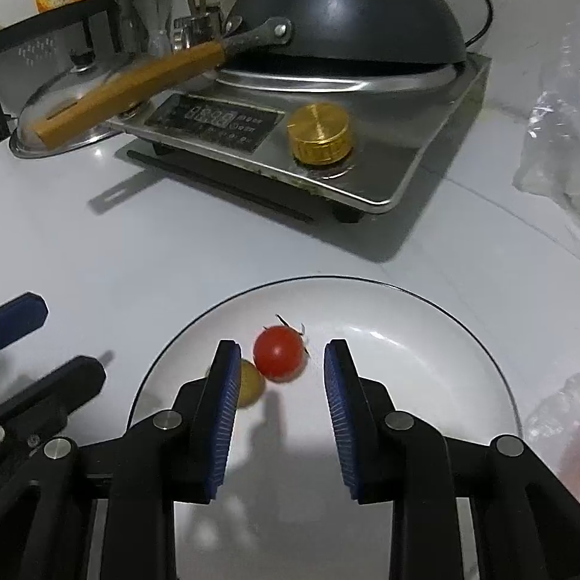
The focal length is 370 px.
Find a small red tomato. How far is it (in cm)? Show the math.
Position in the image: (278, 352)
Opposite edges: (279, 325), (279, 381)
Size in the image = 381 − 325 = 56 px
Physical size ≈ 2.8 cm
Depth = focal length × physical size ÷ size in the image = 370 × 2.8 ÷ 56 = 18.5 cm
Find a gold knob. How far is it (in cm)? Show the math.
Position in the image: (318, 129)
Opposite edges: (289, 138), (349, 129)
Size in the image = √((349 − 289)² + (138 − 129)²) = 61 px
Physical size ≈ 3.5 cm
Depth = focal length × physical size ÷ size in the image = 370 × 3.5 ÷ 61 = 21.2 cm
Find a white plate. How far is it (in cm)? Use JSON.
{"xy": [281, 553], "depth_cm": 12.0}
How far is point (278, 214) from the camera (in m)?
0.297
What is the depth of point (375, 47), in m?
0.299
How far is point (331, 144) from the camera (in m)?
0.204
